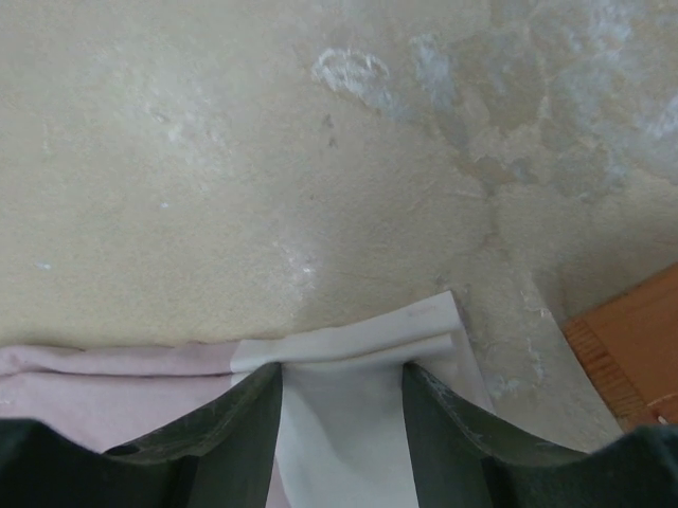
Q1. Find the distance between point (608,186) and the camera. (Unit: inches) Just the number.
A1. 5.0

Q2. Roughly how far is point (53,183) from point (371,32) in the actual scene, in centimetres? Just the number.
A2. 12.1

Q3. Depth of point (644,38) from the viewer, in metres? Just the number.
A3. 0.116

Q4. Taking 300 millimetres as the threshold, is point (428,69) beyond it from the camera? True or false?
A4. False

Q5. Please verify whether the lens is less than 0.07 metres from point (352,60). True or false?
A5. False

